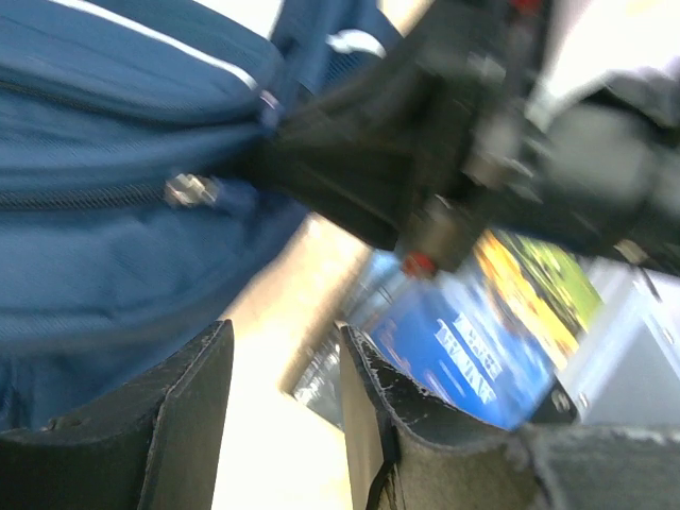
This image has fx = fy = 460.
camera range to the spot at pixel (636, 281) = 21.5 in
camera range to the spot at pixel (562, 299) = 16.3 in
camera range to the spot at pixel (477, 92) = 4.4 in
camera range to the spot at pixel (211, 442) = 4.2 in
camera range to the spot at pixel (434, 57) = 4.5 in
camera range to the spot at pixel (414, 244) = 6.6 in
